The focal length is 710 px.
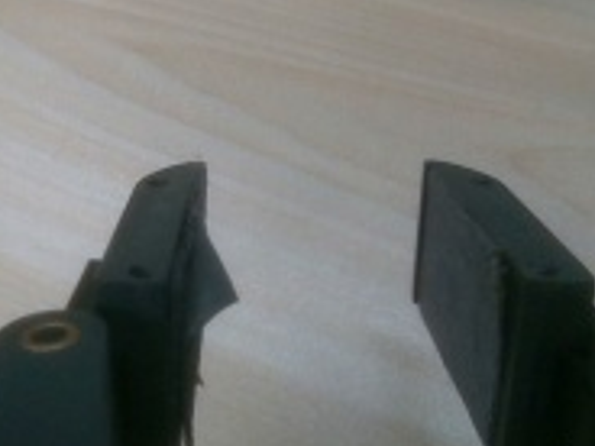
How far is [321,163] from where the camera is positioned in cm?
15.7

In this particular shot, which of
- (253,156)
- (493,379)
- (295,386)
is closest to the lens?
(493,379)

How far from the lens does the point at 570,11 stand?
170 millimetres

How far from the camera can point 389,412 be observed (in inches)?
5.27

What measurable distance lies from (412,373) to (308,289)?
26 mm

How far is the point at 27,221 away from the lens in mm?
155

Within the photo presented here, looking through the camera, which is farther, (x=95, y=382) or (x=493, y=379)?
(x=493, y=379)

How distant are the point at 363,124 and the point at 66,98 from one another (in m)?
0.073

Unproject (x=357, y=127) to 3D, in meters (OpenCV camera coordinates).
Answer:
(0.013, -0.022, 0.160)

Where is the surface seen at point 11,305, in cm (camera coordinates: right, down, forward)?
(-6.1, 1.8, 14.7)

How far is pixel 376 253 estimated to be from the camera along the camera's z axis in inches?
5.80

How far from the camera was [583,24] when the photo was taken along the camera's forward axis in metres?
0.168

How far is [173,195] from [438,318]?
1.58 inches

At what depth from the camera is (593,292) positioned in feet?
0.244

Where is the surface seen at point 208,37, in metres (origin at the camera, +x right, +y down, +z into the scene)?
(-0.023, -0.047, 0.174)

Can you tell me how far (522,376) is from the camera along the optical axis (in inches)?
3.05

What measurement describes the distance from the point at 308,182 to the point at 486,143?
0.131 feet

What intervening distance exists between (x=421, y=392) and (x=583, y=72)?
83mm

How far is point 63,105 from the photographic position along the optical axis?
0.168m

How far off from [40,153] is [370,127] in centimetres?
7.8

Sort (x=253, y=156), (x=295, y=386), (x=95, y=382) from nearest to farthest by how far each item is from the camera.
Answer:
(x=95, y=382), (x=295, y=386), (x=253, y=156)

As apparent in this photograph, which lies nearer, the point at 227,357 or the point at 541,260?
the point at 541,260

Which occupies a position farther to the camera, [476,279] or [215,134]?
[215,134]
